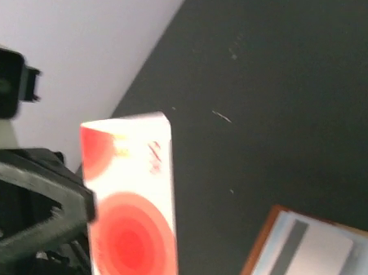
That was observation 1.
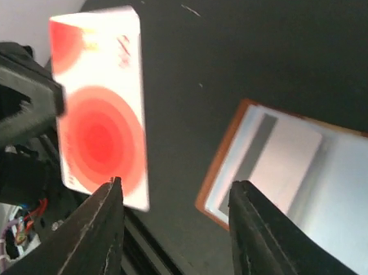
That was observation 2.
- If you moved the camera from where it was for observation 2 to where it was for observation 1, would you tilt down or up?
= up
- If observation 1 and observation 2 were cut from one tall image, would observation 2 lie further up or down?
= down
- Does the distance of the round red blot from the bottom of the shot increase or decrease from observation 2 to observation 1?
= decrease
